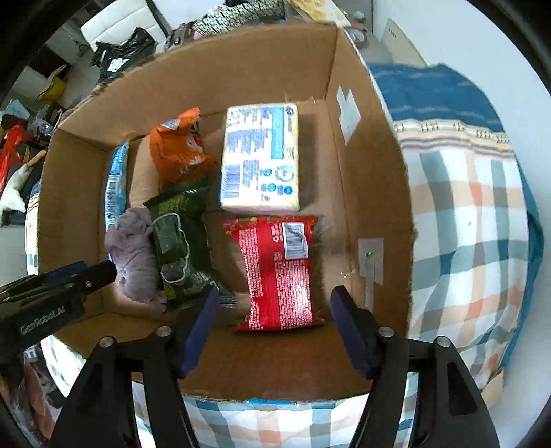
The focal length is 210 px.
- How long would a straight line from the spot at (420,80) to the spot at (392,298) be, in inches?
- 11.7 inches
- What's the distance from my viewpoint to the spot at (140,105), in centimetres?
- 17.0 centimetres
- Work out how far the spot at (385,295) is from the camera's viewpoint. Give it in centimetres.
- 12.0 centimetres
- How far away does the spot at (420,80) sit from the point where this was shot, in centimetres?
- 18.5 centimetres
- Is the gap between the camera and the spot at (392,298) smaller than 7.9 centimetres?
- no
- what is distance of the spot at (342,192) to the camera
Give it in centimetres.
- 19.8 centimetres
